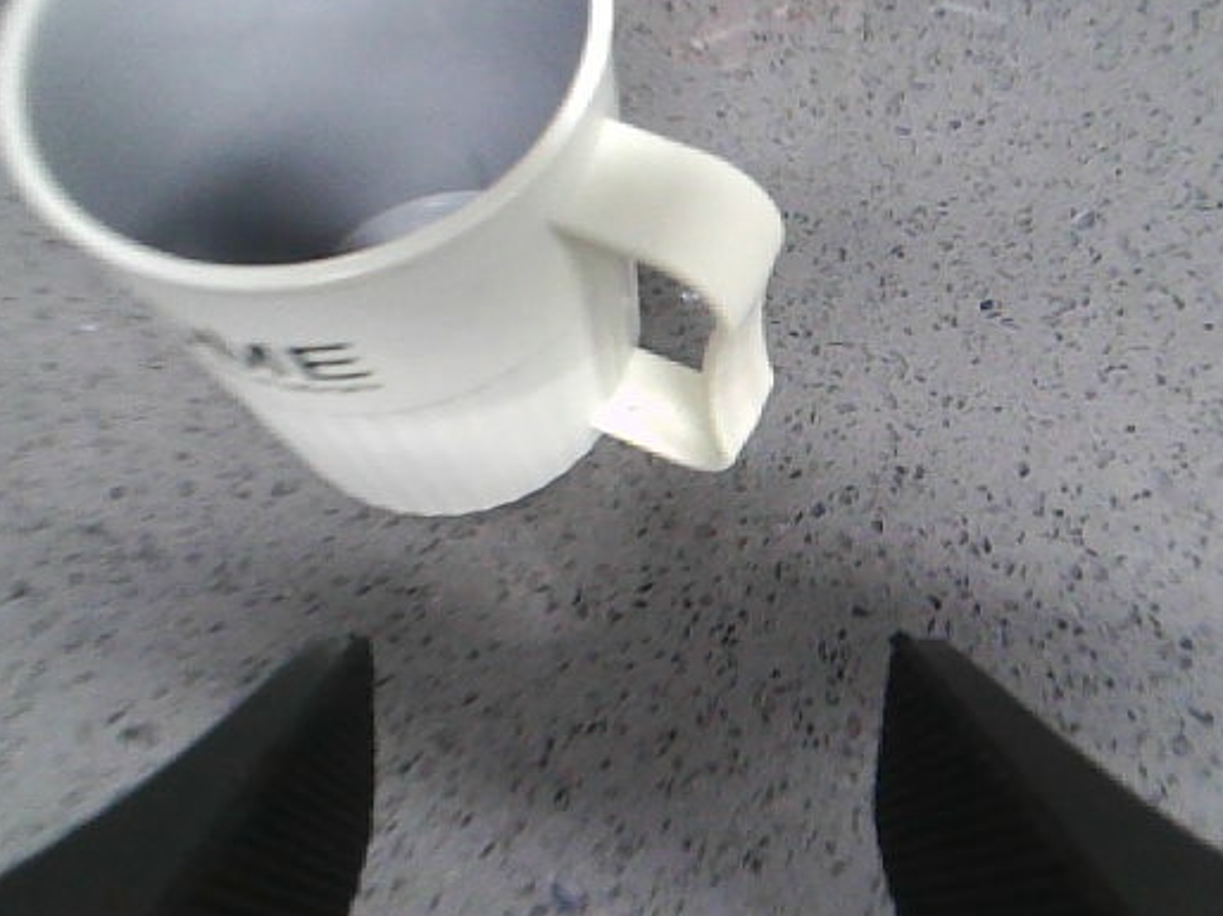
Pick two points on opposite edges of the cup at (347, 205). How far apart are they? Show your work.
Physical size ~ 9.5 cm
Opposite edges: (34, 205), (772, 205)
Size in pixels = 772 - 34 = 738 px
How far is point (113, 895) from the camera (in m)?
0.070
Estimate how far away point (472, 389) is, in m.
0.178
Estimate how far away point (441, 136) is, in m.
0.235
